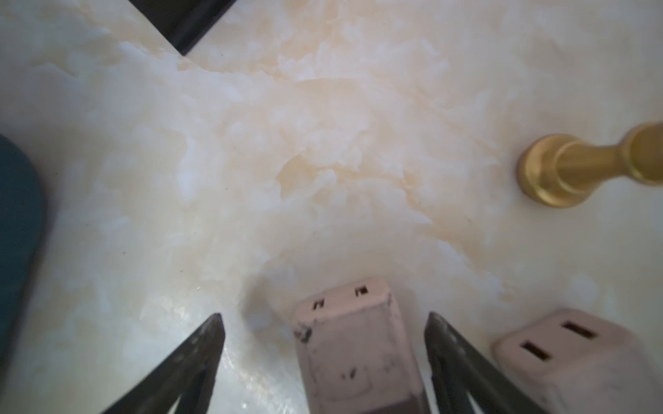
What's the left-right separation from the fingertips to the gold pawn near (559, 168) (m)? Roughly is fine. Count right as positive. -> 0.09
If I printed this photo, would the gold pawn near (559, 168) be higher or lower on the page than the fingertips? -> higher
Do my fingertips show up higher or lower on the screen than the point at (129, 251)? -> lower
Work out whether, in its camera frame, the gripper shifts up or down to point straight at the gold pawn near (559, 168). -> up
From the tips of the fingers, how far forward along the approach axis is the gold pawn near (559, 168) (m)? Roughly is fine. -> 0.03
